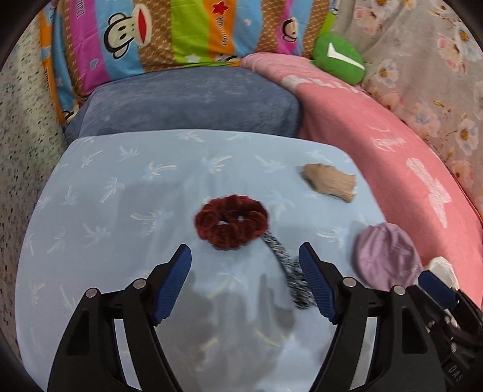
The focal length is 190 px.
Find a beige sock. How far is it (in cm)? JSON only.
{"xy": [331, 181], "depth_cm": 27.0}
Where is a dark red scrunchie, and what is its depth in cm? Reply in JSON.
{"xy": [231, 221], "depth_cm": 20.6}
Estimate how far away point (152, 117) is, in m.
0.37
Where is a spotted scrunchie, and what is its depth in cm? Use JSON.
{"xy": [291, 272], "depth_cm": 19.5}
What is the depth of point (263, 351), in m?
0.14
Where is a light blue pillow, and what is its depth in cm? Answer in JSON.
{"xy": [121, 186], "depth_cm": 23.2}
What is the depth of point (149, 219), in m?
0.21
